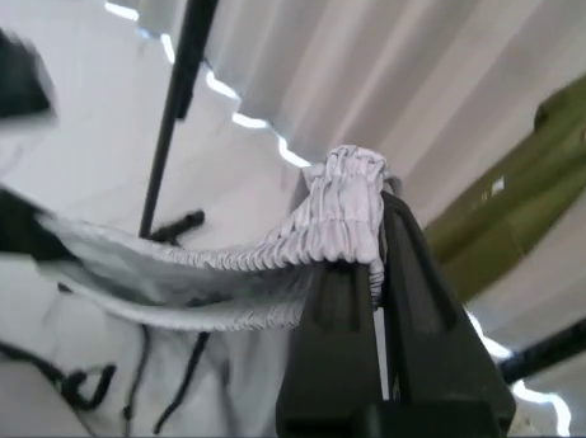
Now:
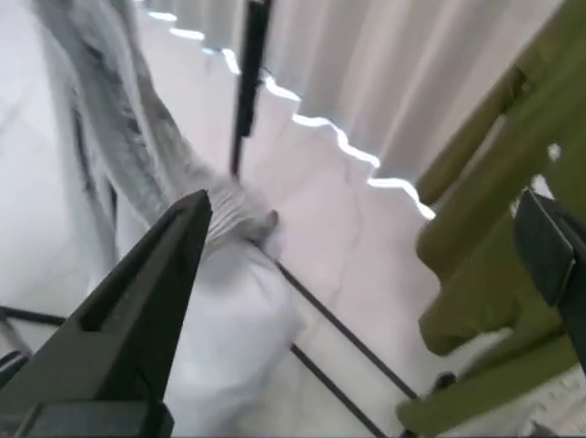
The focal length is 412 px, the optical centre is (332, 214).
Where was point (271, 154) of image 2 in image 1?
[204, 151]
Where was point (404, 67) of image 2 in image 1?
[354, 78]
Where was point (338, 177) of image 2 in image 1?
[275, 183]
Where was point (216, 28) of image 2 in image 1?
[156, 12]
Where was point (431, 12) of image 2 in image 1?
[386, 24]
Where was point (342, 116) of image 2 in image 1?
[285, 119]
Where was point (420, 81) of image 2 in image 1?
[368, 94]
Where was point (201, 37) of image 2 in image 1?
[136, 16]
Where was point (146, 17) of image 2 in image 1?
out of view
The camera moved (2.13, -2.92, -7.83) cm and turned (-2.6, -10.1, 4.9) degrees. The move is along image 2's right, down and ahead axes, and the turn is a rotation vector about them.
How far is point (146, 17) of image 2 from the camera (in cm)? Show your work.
Match in image 1: out of view, so can't triangulate
Depth ~ 186.1 cm
